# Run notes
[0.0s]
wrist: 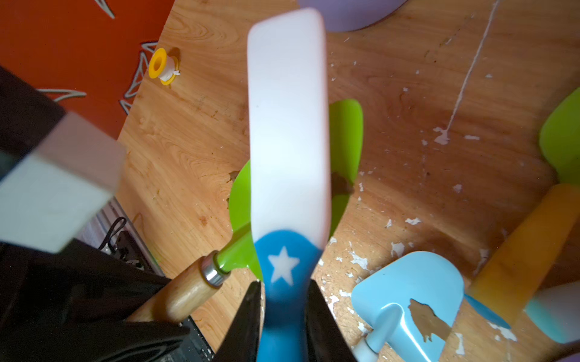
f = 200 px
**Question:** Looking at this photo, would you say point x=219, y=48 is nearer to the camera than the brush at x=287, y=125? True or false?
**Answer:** false

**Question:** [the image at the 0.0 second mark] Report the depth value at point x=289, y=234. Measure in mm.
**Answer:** Looks like 68 mm.

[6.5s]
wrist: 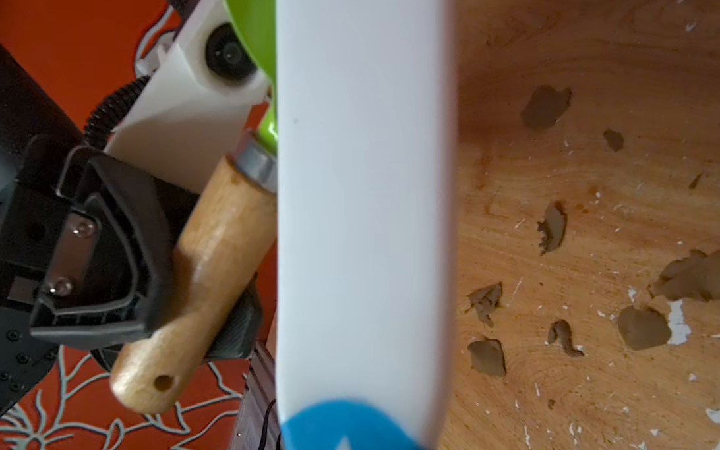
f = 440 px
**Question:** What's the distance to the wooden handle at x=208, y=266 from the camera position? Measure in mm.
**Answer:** About 128 mm from the camera.

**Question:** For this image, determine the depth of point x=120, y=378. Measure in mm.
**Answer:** Maybe 128 mm.

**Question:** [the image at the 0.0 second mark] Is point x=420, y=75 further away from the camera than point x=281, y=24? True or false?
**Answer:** true

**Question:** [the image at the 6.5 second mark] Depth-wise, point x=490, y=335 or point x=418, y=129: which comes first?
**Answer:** Point x=418, y=129 is closer to the camera.

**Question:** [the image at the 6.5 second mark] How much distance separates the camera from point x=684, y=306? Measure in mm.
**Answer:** Close to 213 mm.

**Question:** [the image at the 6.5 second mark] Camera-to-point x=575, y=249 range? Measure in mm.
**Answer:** Approximately 266 mm.

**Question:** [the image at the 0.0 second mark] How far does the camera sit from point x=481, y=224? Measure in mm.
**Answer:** It's roughly 166 mm from the lens.

